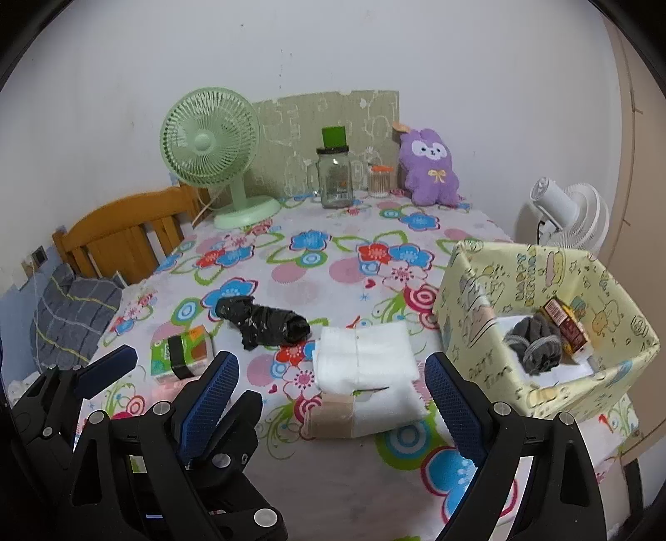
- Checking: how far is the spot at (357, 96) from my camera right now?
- The depth is 20.6in.
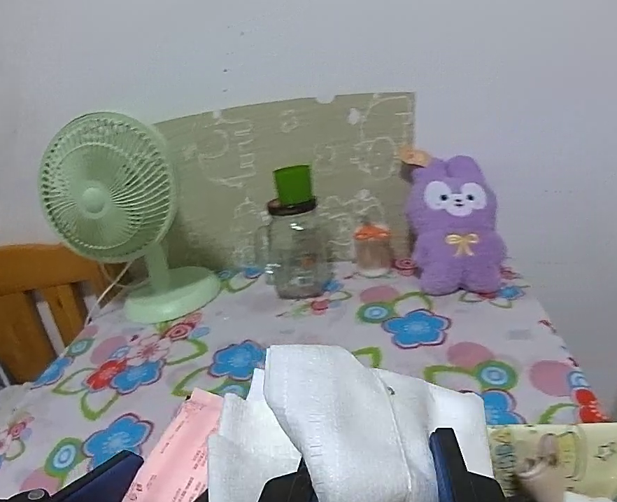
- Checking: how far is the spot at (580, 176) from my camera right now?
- The depth is 25.1in.
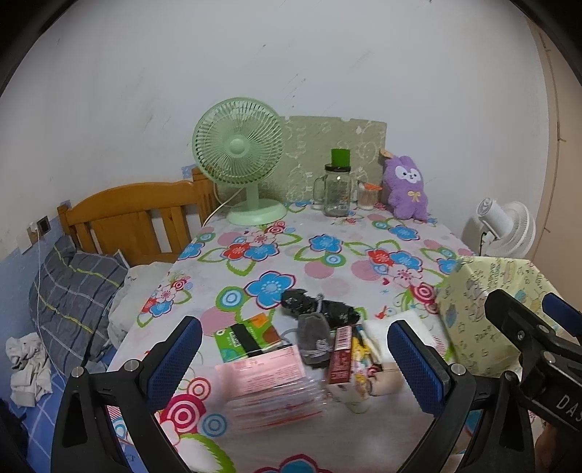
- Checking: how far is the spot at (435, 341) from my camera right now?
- The depth is 9.7in.
